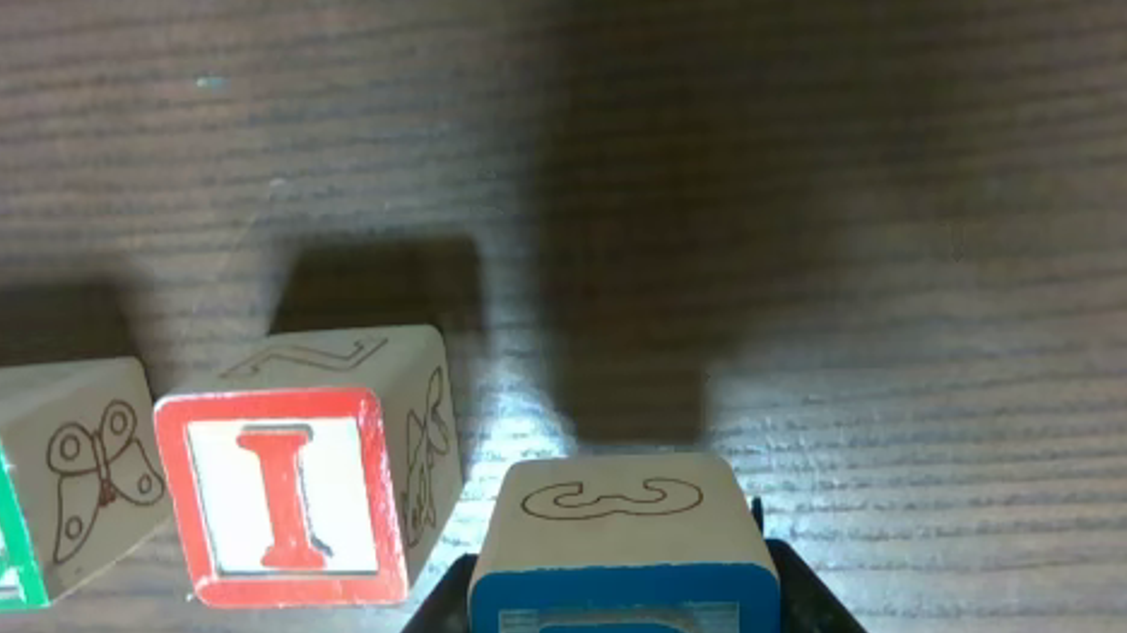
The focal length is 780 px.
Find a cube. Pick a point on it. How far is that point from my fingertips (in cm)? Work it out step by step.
Where the fingertips would meet: pixel (607, 623), depth: about 9.5 cm
Cube: pixel (624, 595), depth: about 7.4 cm
Ahead = object depth - fingertip depth = 7.4 - 9.5 = -2.1 cm
Right of the fingertips: about 0.2 cm
Down from the fingertips: about -1.0 cm
Total distance = sqrt(ahead^2 + right^2 + down^2) = sqrt((-2.1)^2 + 0.2^2 + (-1.0)^2) = 2.3 cm
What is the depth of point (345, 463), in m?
0.10
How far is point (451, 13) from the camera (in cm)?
11.2
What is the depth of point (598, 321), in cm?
12.2
